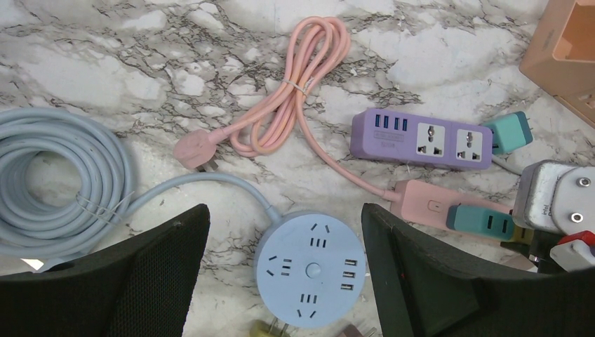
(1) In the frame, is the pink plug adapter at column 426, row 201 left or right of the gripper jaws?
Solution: right
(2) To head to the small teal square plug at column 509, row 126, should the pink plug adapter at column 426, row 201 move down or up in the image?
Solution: up
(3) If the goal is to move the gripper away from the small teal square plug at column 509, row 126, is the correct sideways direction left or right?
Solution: left
